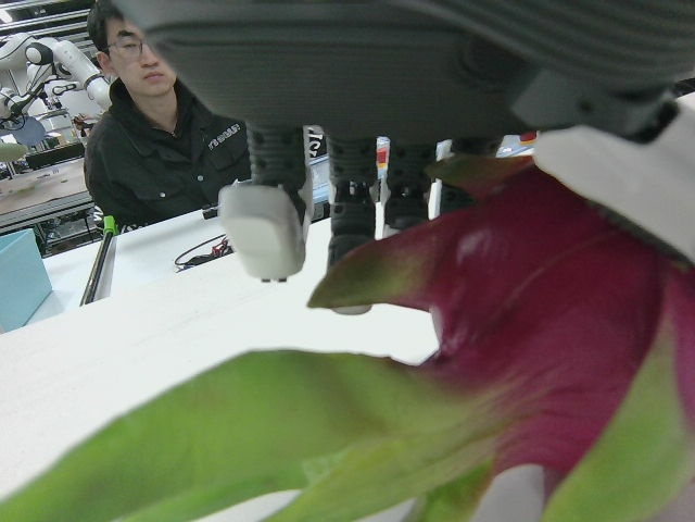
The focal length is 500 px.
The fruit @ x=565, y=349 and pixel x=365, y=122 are 61 mm apart.
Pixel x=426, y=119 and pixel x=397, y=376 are 50 mm apart.
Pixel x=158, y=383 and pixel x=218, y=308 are 93 mm apart.
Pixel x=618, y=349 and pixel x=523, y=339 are 18 mm apart.
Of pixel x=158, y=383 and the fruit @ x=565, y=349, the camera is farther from pixel x=158, y=383.
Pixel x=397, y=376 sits 102 mm from the camera.
